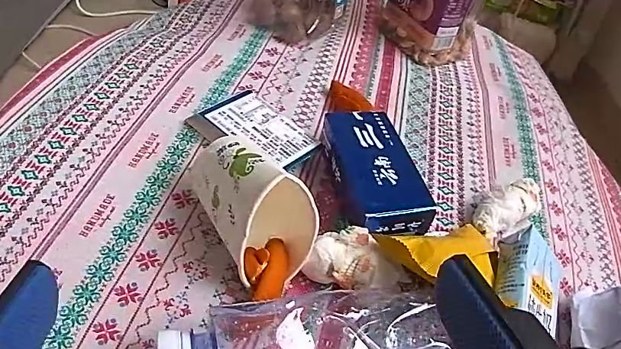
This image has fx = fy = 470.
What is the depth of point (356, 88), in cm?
46.8
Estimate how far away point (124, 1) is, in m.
1.08
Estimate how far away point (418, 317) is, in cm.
23.5
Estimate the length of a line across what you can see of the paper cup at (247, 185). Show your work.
Actual span ≈ 9.9 cm
Opposite edges: (222, 137), (295, 273)
Span in pixels = √((295 - 222)² + (273 - 137)²) = 154 px
